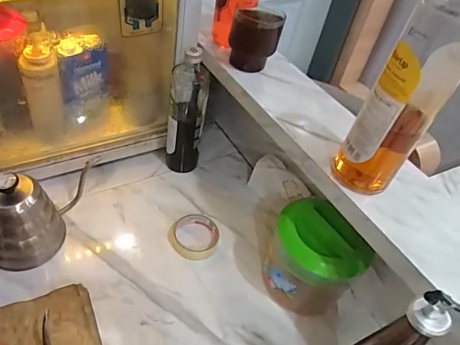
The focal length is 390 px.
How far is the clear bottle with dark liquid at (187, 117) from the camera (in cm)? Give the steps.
Edges: (193, 46), (182, 172)
Real size: about 25.1 cm
Size in pixels = sqrt((193 - 182)^2 + (172 - 46)^2) = 126 px
Distance from the camera = focal length * real size / size in pixels = 390 * 25.1 / 126 = 77.7 cm
